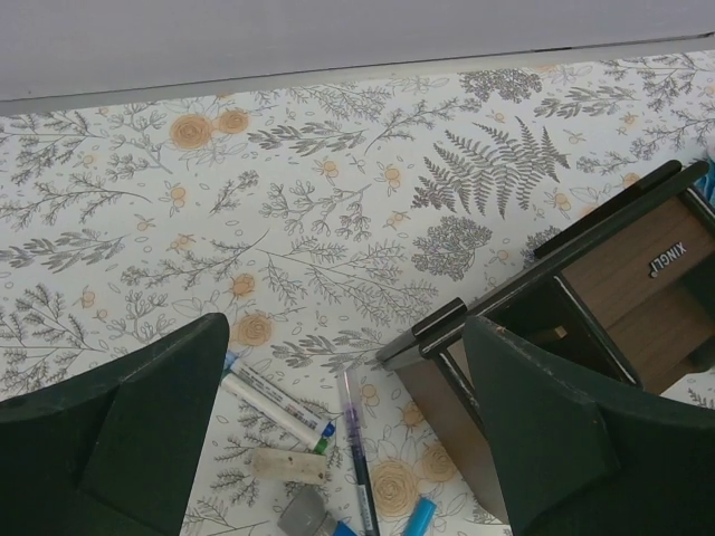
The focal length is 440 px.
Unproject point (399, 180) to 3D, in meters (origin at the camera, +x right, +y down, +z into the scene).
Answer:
(0.046, -0.084, 0.400)

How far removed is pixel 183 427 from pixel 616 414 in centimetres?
9.8

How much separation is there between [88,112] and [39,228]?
0.12 meters

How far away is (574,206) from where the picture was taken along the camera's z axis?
1.295 ft

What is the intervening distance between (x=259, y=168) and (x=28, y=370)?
25.1cm

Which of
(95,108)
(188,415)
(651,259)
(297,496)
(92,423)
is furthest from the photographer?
(95,108)

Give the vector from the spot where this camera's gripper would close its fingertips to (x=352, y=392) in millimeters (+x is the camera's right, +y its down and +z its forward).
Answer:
(4, 76, 191)

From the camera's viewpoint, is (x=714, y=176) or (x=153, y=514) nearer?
(x=153, y=514)

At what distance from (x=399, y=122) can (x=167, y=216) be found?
23.1cm

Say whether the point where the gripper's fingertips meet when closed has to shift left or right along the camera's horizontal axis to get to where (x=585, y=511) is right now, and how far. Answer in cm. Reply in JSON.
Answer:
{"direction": "right", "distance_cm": 4.3}

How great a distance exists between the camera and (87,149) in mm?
405

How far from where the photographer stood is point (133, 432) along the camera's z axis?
87 millimetres

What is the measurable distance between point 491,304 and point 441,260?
16.2cm

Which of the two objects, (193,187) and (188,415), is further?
(193,187)

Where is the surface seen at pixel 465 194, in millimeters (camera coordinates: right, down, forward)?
(105, -70, 396)

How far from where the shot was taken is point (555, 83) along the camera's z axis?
0.44 meters

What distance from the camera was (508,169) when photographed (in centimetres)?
40.5

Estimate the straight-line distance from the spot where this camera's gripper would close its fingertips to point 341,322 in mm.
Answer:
211

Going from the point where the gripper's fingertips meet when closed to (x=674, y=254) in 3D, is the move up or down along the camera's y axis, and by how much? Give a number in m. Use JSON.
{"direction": "up", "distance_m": 0.028}

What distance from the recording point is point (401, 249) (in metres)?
0.38

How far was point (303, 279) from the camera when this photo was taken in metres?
0.37

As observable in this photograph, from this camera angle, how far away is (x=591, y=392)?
3.25 inches

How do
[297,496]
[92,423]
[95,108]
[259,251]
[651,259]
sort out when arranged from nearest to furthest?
[92,423] < [651,259] < [297,496] < [259,251] < [95,108]

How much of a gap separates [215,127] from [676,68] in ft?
1.54

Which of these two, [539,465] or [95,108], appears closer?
[539,465]

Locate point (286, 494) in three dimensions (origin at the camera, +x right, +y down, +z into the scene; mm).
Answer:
(-46, 163, 319)

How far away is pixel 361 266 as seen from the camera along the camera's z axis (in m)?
0.37
